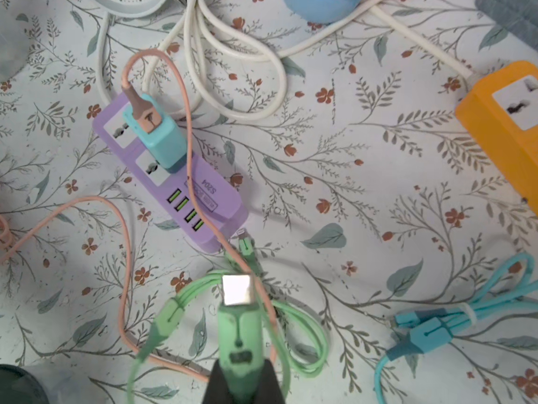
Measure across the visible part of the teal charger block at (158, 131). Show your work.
Real size ≈ 2.6 cm
Edge pixels: (143, 143), (173, 120)
Size in pixels = √((173 - 143)² + (143 - 120)²) = 38 px
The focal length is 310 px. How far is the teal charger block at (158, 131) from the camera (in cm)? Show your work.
Distance from the camera = focal length · real size / size in pixels = 310 · 2.6 / 38 = 21.2 cm
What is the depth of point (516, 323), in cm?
21.2
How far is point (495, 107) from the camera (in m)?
0.231
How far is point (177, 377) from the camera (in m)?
0.236
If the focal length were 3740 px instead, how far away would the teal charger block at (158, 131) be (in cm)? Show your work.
Distance from the camera = focal length · real size / size in pixels = 3740 · 2.6 / 38 = 255.9 cm
